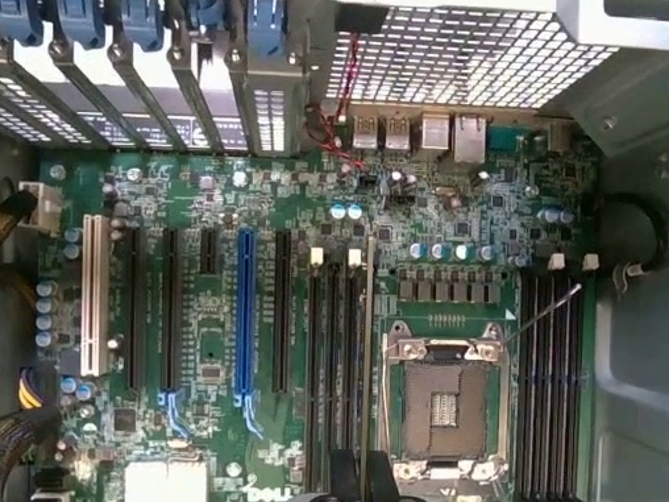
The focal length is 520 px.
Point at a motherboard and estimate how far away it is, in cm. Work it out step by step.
Location: (248, 318)
Opposite edges: (39, 362), (590, 329)
Apparent size = √((590 - 39)² + (362 - 329)²) = 552 px
True size ≈ 31.9 cm
Distance from the camera = focal length × true size / apparent size = 520 × 31.9 / 552 = 30.1 cm
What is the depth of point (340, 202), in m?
0.298
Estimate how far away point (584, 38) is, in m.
0.167
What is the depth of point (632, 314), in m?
0.283
